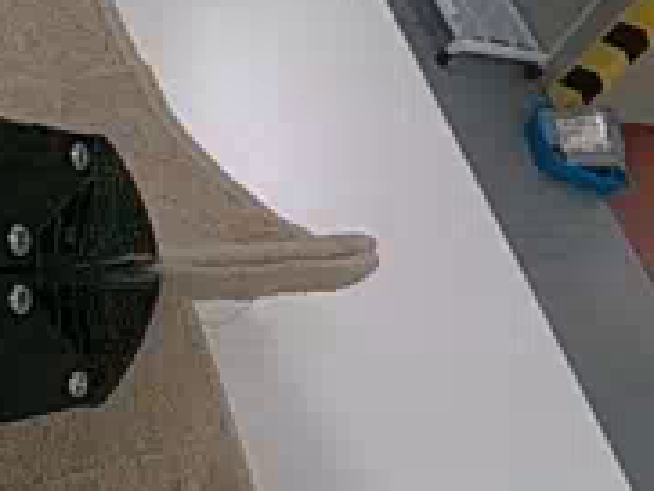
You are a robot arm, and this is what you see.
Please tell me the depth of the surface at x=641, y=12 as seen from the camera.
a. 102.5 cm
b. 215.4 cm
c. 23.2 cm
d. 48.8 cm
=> b
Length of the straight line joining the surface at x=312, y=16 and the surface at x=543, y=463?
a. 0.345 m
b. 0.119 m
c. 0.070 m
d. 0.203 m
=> a
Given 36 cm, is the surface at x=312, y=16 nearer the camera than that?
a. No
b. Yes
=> a
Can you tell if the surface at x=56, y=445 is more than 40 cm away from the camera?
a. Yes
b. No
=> b
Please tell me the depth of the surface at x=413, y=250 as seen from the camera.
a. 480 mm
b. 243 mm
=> a
